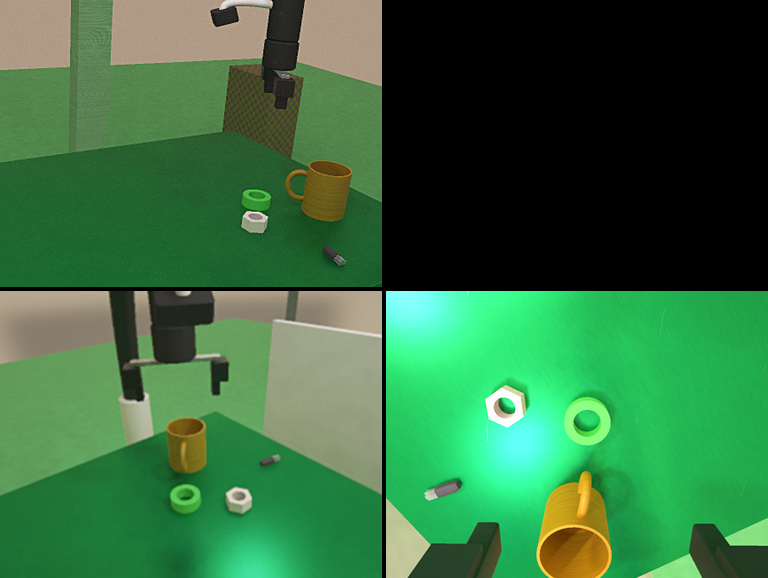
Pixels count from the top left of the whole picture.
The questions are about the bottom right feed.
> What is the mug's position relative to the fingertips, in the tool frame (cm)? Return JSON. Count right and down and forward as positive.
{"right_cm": -1.3, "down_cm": 15.3, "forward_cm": 18.0}
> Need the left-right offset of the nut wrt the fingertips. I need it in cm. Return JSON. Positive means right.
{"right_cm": -9.7}
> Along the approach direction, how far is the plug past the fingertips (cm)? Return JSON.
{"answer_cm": 19.2}
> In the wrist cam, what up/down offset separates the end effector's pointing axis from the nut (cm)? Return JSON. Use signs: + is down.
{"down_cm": -1.4}
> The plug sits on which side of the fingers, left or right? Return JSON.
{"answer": "left"}
